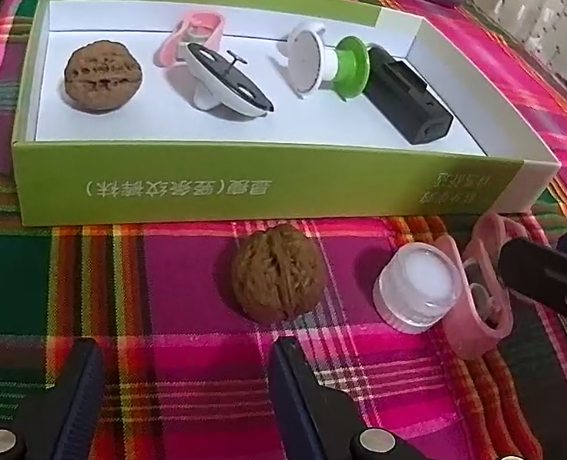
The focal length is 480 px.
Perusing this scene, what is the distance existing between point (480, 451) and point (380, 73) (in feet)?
0.625

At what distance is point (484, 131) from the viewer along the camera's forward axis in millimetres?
257

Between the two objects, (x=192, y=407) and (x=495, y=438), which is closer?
(x=192, y=407)

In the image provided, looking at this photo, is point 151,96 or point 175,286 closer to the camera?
point 175,286

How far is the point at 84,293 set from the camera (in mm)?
132

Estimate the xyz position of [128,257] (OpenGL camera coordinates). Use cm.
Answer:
(-4.9, -0.9, -14.5)

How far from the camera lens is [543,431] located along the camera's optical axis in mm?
149

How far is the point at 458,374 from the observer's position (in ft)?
0.507

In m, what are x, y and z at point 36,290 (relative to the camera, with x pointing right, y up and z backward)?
(-0.073, -0.018, -0.127)

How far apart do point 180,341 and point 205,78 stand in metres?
0.109

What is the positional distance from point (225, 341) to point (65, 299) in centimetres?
4.9

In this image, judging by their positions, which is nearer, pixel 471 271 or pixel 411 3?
pixel 471 271

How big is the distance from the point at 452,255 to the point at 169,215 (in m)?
0.103

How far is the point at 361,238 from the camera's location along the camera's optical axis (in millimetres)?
183

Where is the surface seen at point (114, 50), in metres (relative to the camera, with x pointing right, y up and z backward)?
(-0.064, 0.072, -0.169)

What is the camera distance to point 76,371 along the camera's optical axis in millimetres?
93

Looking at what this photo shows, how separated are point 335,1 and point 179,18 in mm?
95

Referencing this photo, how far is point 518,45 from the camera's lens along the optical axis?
48.8 centimetres

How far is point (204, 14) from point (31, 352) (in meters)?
0.196

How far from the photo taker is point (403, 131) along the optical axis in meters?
0.240

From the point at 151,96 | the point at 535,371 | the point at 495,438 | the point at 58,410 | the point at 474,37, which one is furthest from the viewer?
the point at 474,37

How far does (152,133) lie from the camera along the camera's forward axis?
0.185 metres

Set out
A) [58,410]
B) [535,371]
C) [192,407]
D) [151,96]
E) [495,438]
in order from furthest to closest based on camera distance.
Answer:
[151,96]
[535,371]
[495,438]
[192,407]
[58,410]
